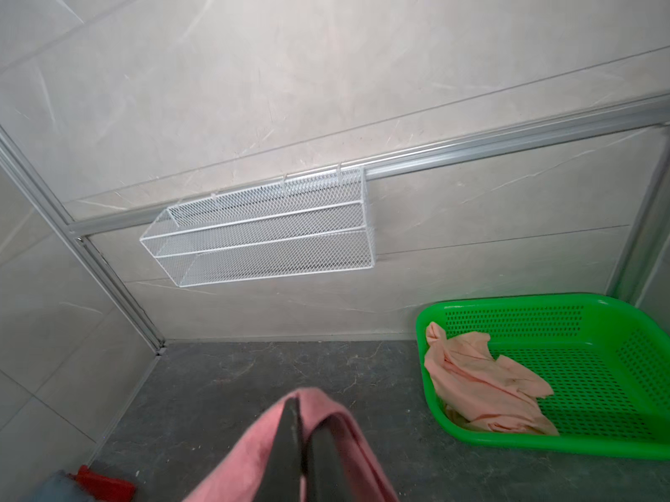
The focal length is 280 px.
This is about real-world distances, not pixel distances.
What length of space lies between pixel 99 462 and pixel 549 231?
1058 millimetres

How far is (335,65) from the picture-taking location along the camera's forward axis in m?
0.424

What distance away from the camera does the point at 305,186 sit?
0.514 meters

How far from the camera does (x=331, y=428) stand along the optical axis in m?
0.079

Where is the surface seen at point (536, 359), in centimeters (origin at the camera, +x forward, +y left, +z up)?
(61.0, -39.9, -20.4)

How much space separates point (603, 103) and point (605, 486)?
1.689 ft

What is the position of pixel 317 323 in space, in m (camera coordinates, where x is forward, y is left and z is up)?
(0.761, 0.052, -0.185)

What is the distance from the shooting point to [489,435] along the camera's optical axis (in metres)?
0.445

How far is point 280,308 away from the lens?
0.749 metres

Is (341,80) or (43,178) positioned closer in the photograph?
(341,80)

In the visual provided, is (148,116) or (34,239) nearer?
(148,116)

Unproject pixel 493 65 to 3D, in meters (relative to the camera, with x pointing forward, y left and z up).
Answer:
(0.415, -0.216, 0.241)

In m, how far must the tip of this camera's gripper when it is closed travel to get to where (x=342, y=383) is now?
0.601

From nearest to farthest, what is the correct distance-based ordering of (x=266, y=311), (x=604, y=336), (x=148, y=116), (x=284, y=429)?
1. (x=284, y=429)
2. (x=148, y=116)
3. (x=604, y=336)
4. (x=266, y=311)

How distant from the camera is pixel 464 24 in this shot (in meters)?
0.391

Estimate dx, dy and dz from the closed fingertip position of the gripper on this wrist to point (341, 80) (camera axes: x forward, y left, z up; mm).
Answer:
(341, -18, 296)

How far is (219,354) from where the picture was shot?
78.4 centimetres

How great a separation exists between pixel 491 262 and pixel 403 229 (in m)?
0.187

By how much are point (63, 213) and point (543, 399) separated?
1115mm

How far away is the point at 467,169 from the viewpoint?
0.502 meters

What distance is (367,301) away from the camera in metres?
0.697

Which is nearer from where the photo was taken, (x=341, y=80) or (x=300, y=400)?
(x=300, y=400)

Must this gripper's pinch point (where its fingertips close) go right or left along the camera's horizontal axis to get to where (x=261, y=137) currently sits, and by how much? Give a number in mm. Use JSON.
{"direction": "left", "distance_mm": 124}

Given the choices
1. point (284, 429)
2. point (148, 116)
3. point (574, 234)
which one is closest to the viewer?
point (284, 429)

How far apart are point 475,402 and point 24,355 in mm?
925

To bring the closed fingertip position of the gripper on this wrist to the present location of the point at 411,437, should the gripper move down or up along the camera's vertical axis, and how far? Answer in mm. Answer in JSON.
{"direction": "down", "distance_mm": 276}

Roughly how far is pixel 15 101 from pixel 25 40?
0.136m
